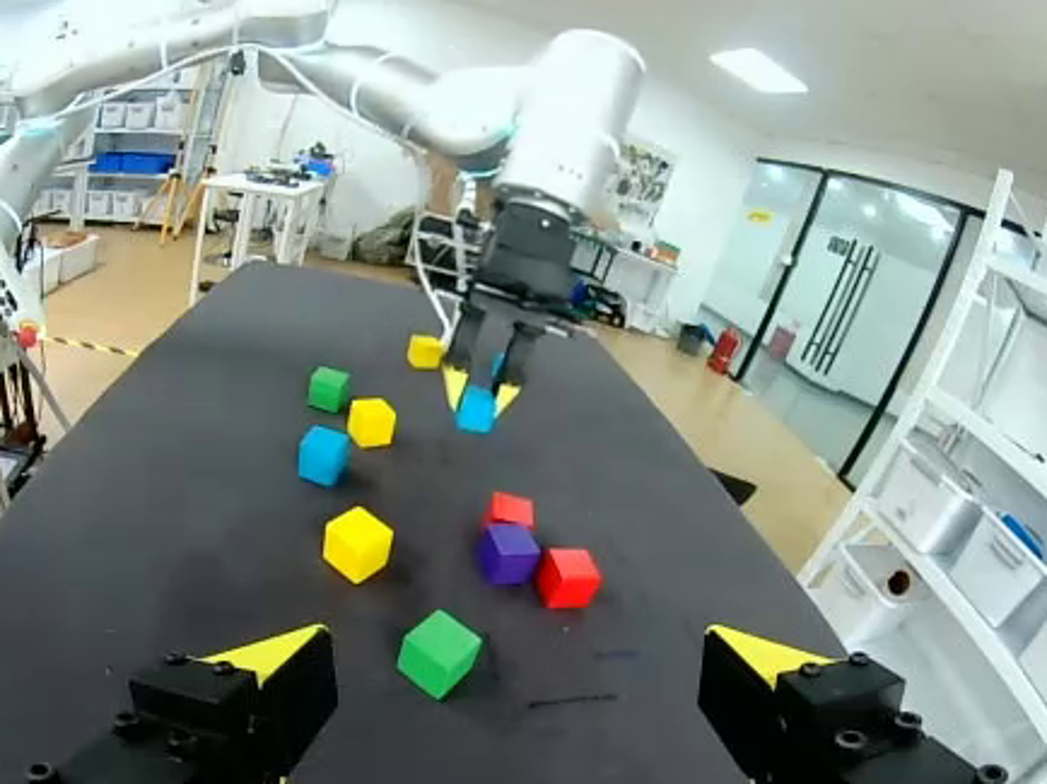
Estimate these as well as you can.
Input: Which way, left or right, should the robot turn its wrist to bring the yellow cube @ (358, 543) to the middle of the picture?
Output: left
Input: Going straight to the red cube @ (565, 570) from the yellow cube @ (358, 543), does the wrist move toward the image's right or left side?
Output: right
